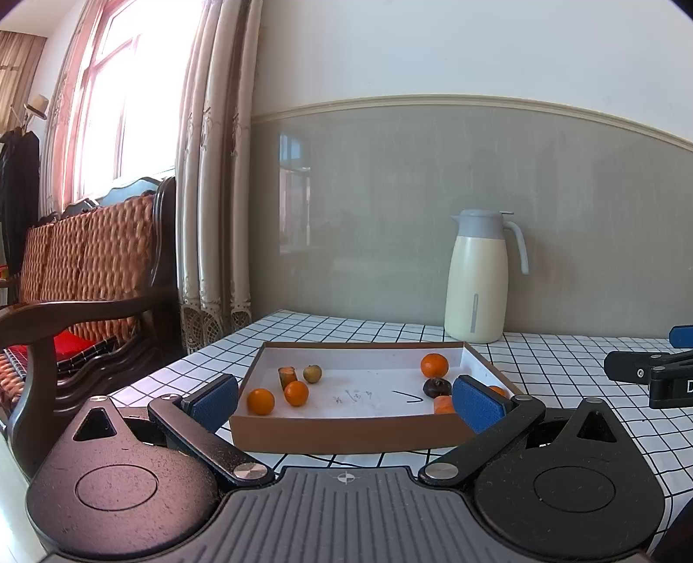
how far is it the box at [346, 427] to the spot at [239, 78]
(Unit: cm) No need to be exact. 89 cm
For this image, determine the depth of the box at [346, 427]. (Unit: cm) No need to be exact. 30 cm
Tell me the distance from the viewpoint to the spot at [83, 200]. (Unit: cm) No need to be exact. 109 cm
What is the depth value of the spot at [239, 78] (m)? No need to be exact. 0.74 m
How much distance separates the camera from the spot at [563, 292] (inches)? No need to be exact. 26 in
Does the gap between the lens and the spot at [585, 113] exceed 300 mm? yes
